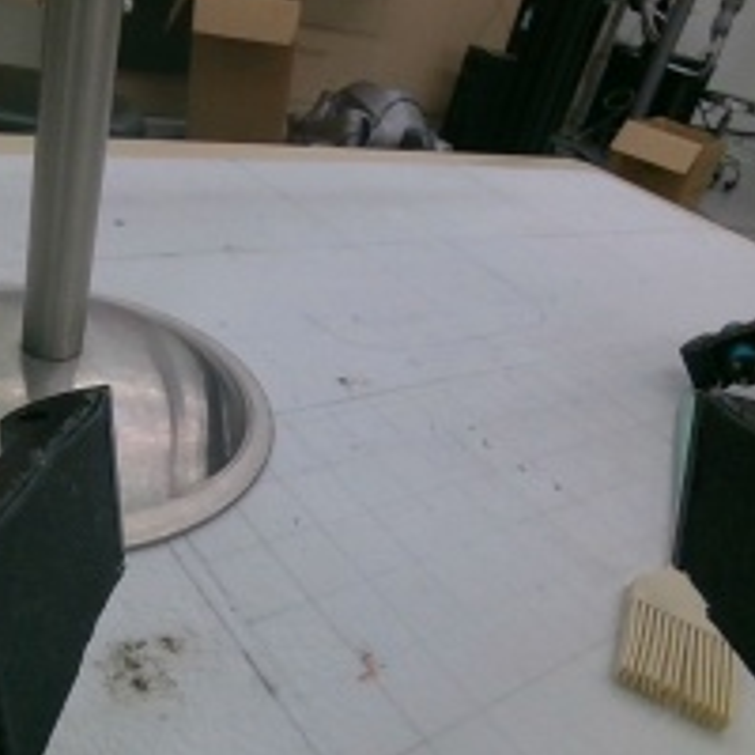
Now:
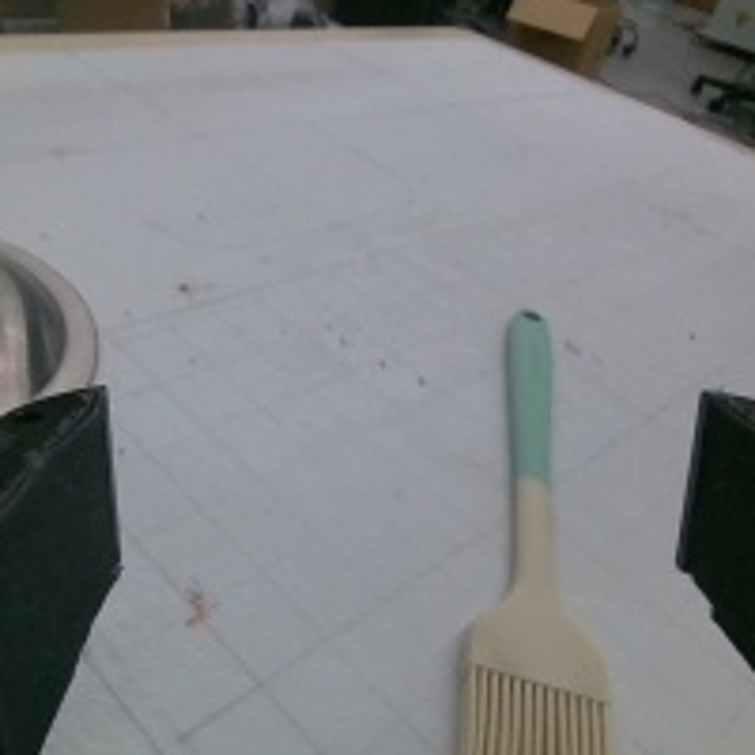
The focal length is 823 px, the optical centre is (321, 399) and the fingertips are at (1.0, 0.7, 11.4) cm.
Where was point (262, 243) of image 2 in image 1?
[410, 347]
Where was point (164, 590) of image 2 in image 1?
[338, 647]
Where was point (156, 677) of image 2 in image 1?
[335, 721]
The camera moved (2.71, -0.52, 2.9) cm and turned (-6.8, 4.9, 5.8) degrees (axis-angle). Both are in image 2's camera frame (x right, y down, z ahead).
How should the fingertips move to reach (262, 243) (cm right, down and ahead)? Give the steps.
Same point in image 1: (410, 347)
Lens distortion: small
With the camera's turn undone = (410, 347) rotated by (6.8, -4.9, -5.8) degrees = (329, 243)
Disparity in x = 329 − 262 = 67 px
Pixels from centre = 329 − 321 = 8 px
Depth = (focal length × move right − pixels from centre × move ahead) ÷ disparity = (823 × 2.71 − 8 × 2.9) ÷ 67 = (2230.33 − 23.2) ÷ 67 = 2207.13 ÷ 67 = 32.9 cm
Right of the camera = (x − centre x) × depth ÷ focal length = (262 − 321) × 32.9 ÷ 823 = -2.4 cm
Down from the camera = (y − centre y) × depth ÷ focal length = (243 − 399) × 32.9 ÷ 823 = -6.2 cm
Offset = (right, down, depth) − fingertips = (-2.4, -6.2, 32.9) − (1.0, 0.7, 11.4) = (-3.4, -6.9, 21.5) cm
Between the fingers? no
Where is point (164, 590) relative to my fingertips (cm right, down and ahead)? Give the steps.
Same point in image 1: (338, 647)
Lens distortion: small
With the camera's turn undone = (338, 647) rotated by (6.8, -4.9, -5.8) degrees = (288, 545)
Disparity in x = 288 − 164 = 124 px
Pixels from centre = 288 − 321 = -33 px
Depth = (focal length × move right − pixels from centre × move ahead) ÷ disparity = (823 × 2.71 − (-33) × 2.9) ÷ 124 = (2230.33 − (-95.7)) ÷ 124 = 2326.03 ÷ 124 = 18.8 cm
Right of the camera = (x − centre x) × depth ÷ focal length = (164 − 321) × 18.8 ÷ 823 = -3.6 cm
Down from the camera = (y − centre y) × depth ÷ focal length = (590 − 399) × 18.8 ÷ 823 = 4.4 cm
Offset = (right, down, depth) − fingertips = (-3.6, 4.4, 18.8) − (1.0, 0.7, 11.4) = (-4.6, 3.7, 7.4) cm
Between the fingers? no
